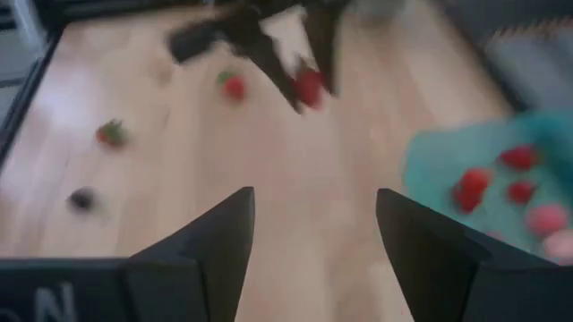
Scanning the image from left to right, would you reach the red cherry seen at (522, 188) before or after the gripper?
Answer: after
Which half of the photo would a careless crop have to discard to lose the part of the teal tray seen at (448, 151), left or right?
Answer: right
